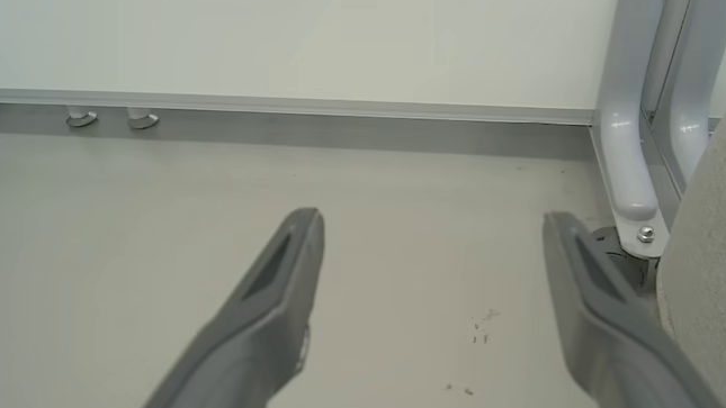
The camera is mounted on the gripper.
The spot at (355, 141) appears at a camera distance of 27 inches.
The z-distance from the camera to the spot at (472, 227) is 22 inches.
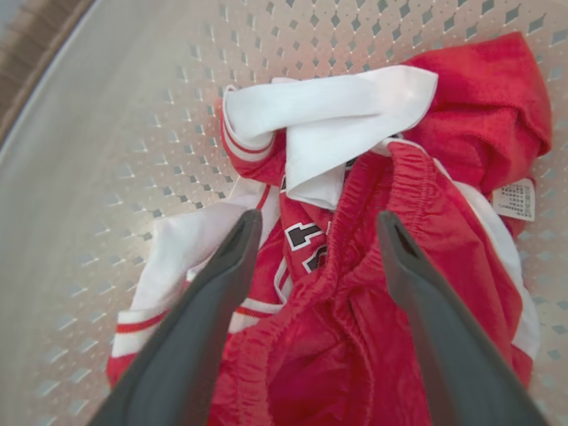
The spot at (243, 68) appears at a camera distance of 6 inches.
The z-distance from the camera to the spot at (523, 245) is 7 inches.
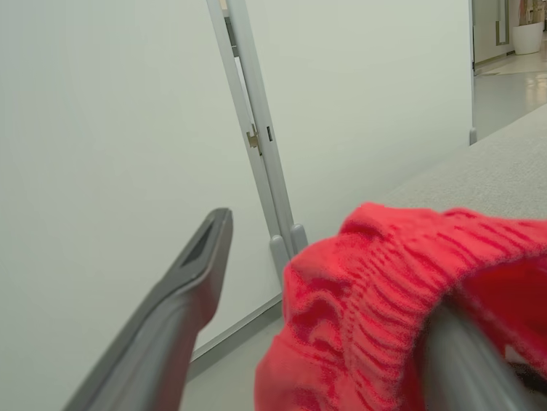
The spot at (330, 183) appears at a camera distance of 37 inches.
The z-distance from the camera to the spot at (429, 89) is 45 inches.
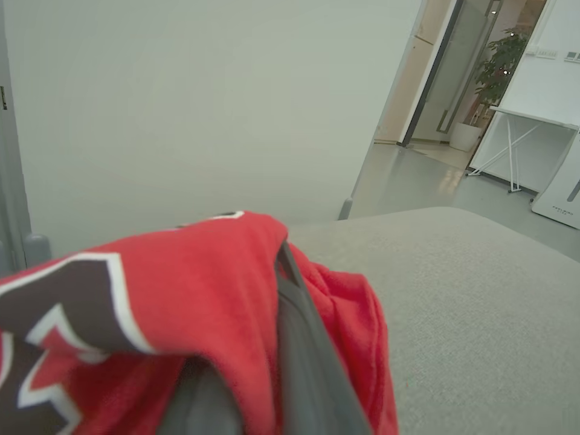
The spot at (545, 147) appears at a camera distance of 118 inches.
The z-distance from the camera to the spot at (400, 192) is 95 inches.
